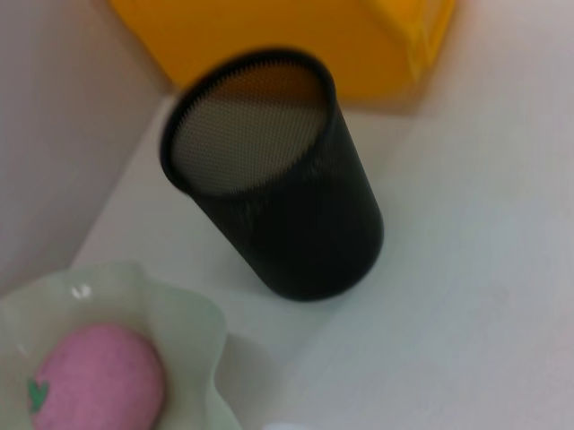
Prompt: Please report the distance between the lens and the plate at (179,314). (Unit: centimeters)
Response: 26

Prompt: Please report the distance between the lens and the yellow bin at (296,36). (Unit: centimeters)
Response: 32

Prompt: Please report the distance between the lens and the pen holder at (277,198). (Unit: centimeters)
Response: 22

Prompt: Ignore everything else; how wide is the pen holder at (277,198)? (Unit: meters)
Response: 0.07

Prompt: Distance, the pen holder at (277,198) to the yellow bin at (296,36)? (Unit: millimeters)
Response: 138

